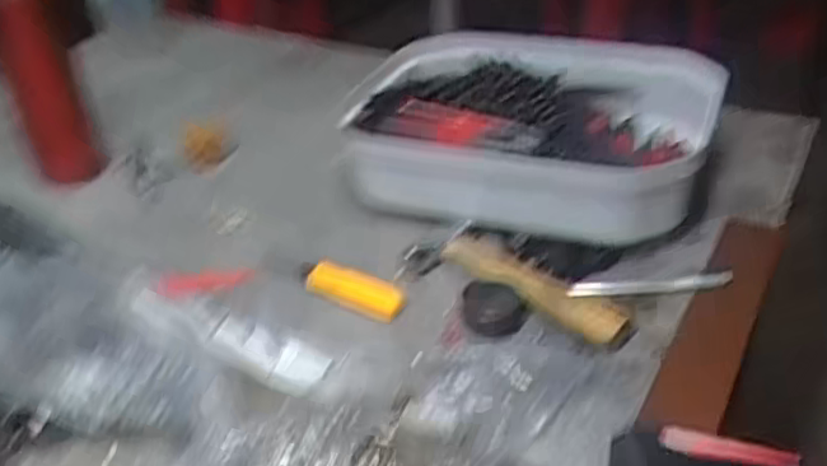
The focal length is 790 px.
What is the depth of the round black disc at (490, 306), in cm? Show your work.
Edge pixels: (460, 310), (528, 310)
Real span ≈ 4.2 cm
Span in pixels = 528 - 460 = 68 px
Distance = focal length × real span / span in pixels = 790 × 4.2 / 68 = 48.8 cm
